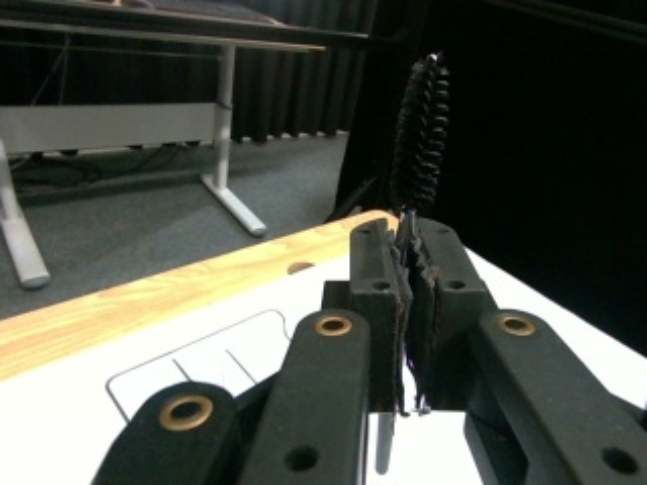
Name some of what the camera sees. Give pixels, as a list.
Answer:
- thin black bristle brush (421,130)

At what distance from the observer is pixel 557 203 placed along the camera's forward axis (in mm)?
1199

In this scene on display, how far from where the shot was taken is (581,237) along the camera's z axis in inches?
45.83

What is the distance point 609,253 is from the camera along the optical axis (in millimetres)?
1112

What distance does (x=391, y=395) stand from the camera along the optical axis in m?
0.082

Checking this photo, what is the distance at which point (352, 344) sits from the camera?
2.67 inches

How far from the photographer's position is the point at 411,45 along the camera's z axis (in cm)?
137.9

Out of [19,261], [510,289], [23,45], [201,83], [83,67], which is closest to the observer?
[510,289]

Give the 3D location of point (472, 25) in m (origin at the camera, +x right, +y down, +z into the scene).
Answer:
(0.445, -0.650, 1.275)

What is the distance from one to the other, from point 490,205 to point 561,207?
0.230 metres

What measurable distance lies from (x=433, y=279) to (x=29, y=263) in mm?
1566

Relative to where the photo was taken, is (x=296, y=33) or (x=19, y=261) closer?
(x=296, y=33)

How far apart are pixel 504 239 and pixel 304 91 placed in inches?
62.19

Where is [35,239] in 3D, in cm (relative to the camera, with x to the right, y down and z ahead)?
(-95.7, -1.0, 153.6)

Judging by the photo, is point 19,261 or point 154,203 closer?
point 19,261

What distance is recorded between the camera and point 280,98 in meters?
2.441

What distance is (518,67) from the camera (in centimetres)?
120.3

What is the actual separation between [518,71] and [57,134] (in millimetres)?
1469
